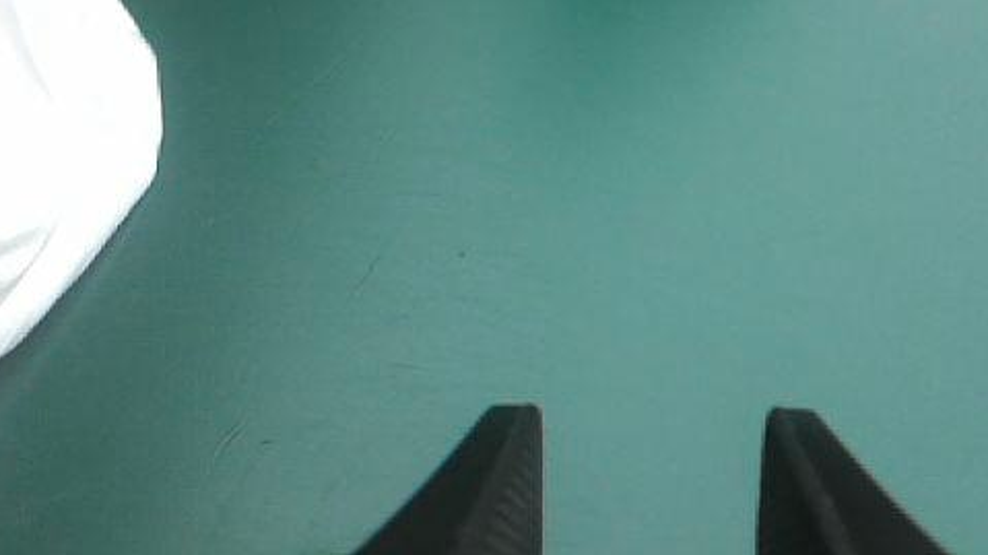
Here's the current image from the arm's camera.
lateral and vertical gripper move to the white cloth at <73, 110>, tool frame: left by 0.237 m, down by 0.037 m
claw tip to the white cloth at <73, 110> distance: 0.390 m
